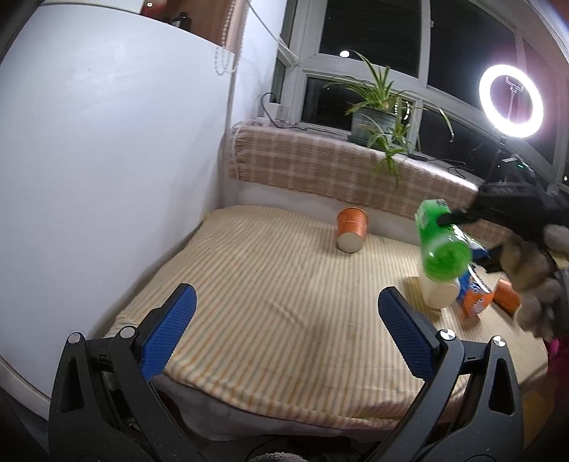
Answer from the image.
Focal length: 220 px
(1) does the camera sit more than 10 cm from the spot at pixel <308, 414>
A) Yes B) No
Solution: A)
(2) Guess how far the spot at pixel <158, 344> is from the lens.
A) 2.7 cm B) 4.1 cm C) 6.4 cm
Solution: C)
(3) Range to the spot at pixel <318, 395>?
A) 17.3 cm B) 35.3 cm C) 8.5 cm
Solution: A)
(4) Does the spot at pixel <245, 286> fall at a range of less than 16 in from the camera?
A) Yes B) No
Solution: A)
